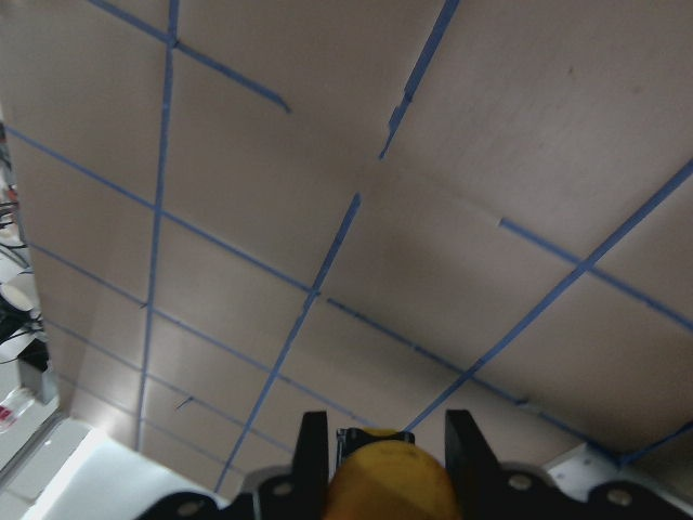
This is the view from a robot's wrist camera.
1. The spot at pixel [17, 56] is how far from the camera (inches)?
22.4 inches.
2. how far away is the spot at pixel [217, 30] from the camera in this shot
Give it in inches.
18.8 inches.
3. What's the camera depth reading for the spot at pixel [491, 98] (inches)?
17.2 inches.
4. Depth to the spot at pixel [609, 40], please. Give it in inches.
14.9 inches.
